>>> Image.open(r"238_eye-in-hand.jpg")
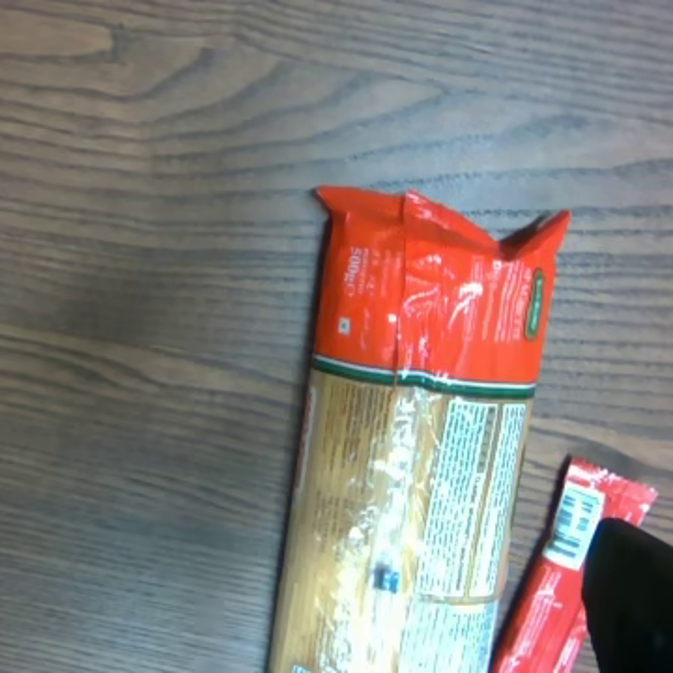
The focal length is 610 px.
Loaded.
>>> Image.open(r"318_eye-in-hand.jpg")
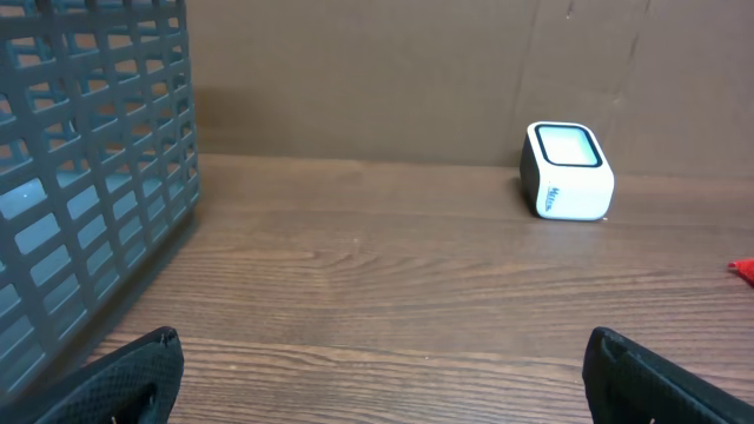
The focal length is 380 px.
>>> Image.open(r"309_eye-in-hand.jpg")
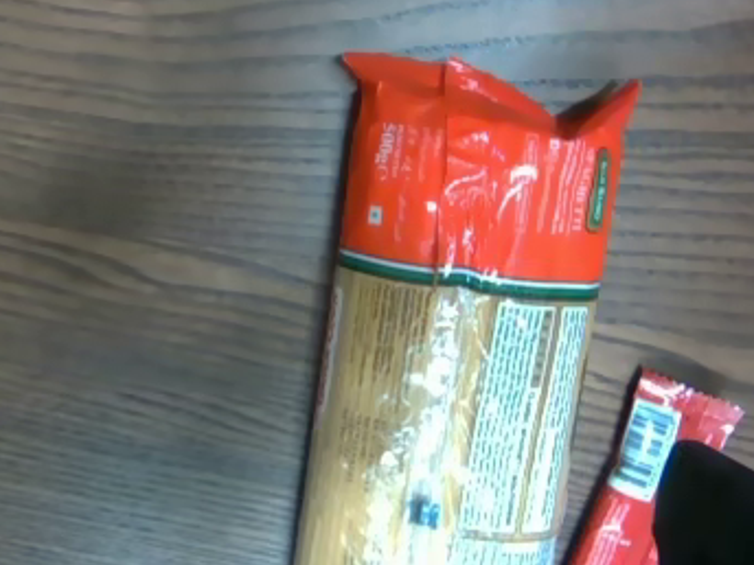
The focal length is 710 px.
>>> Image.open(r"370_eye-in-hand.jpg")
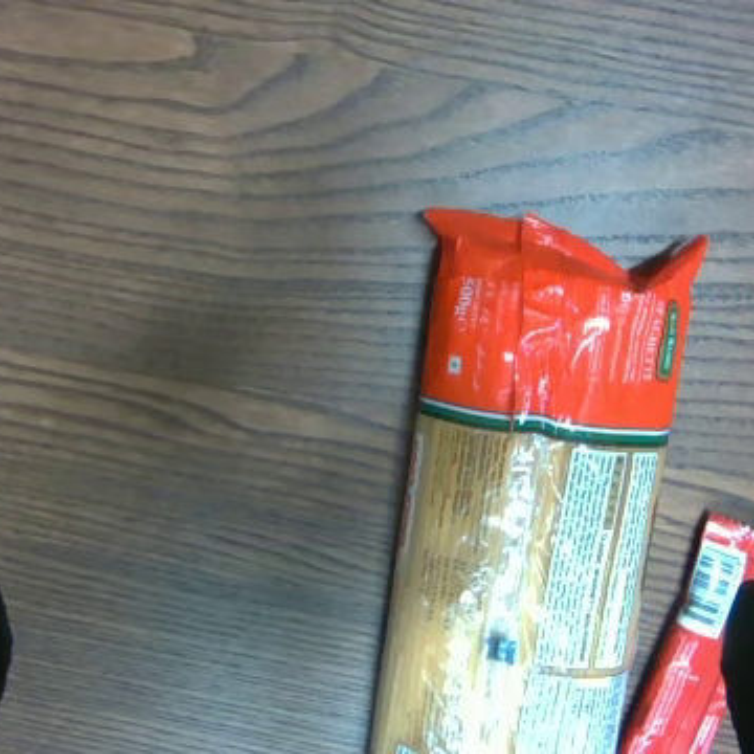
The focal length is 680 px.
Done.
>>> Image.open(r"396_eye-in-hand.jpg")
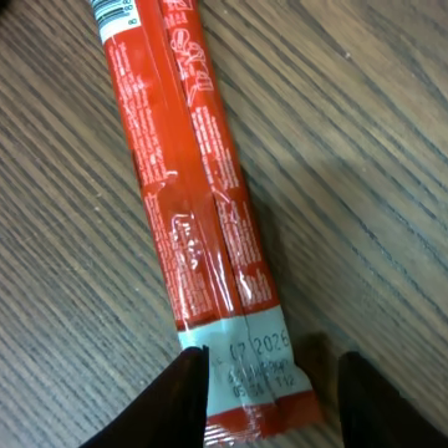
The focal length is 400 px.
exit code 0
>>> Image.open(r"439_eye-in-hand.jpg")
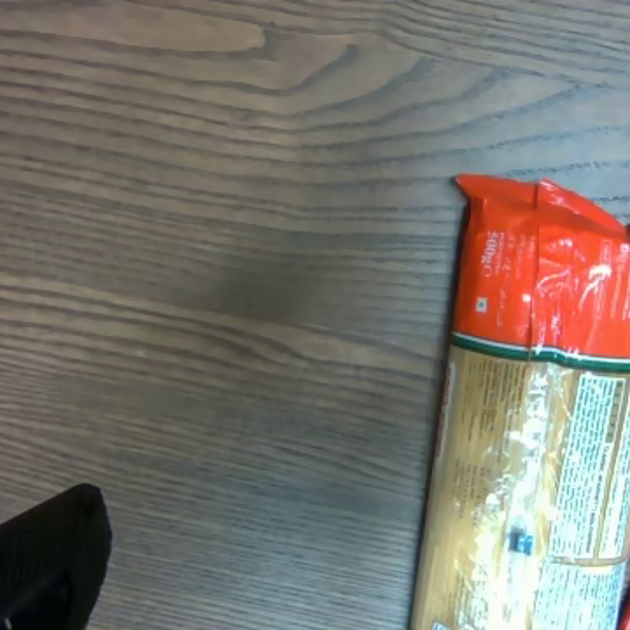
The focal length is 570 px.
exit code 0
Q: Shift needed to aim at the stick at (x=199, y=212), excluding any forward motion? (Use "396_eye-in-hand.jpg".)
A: left: 2.1 cm, up: 2.8 cm
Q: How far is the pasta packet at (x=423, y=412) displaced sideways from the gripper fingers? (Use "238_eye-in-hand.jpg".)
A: right: 5.8 cm
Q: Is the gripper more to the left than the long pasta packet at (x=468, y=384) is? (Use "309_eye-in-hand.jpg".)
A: yes
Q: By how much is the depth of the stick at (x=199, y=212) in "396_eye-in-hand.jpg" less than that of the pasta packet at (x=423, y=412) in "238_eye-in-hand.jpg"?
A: 10.0 cm
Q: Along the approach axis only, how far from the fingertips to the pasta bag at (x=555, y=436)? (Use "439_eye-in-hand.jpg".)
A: roughly 10.2 cm
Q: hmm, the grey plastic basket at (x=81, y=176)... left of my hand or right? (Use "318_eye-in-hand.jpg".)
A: left
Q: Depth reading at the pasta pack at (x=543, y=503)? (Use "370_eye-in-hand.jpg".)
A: roughly 21.2 cm
